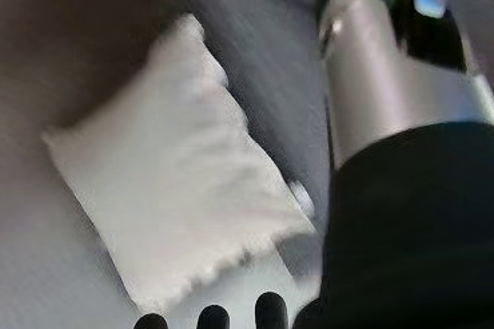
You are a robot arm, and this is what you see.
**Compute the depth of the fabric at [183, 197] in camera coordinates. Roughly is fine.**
25 inches.

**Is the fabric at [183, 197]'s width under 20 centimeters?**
No.

